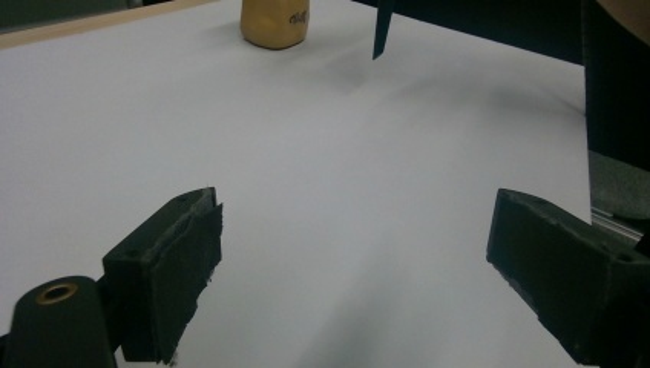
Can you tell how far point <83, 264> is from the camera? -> 16.5cm
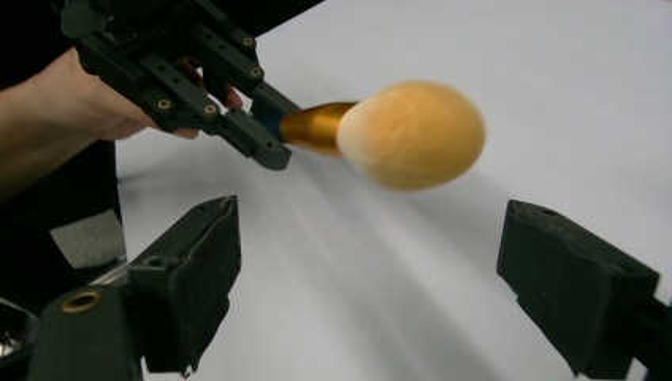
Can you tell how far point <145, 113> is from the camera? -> 18.3cm
